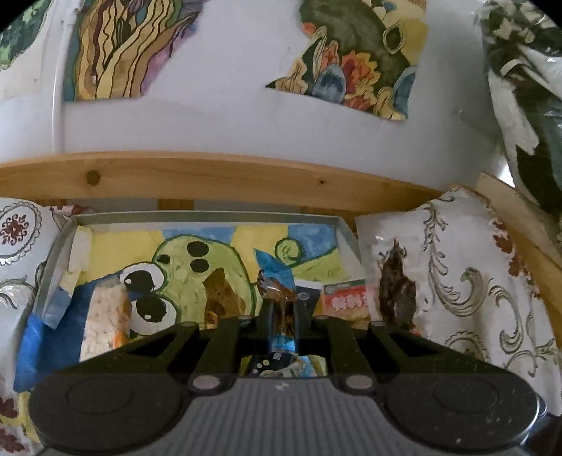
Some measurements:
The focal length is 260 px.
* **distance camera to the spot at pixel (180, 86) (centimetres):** 27.0
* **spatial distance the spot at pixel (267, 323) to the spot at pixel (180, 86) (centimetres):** 31.4
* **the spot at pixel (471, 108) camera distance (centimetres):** 38.3
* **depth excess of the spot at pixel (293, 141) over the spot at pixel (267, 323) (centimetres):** 25.0
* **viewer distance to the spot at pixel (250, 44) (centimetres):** 26.3
